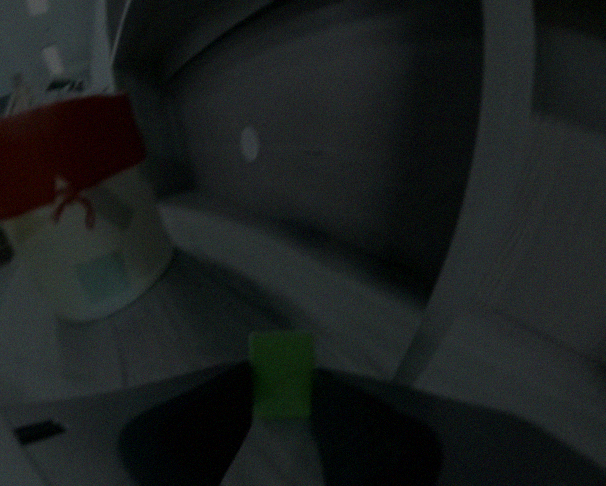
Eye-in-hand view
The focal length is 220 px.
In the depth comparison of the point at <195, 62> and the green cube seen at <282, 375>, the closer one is the green cube seen at <282, 375>.
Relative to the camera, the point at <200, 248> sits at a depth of 11 inches.
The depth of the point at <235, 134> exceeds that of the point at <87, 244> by 7 inches.
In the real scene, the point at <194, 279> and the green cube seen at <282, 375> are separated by 6 inches, point to point.
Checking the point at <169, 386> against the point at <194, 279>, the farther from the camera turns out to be the point at <194, 279>.
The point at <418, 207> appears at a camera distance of 7 inches.
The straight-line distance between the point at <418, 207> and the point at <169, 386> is 8 inches.
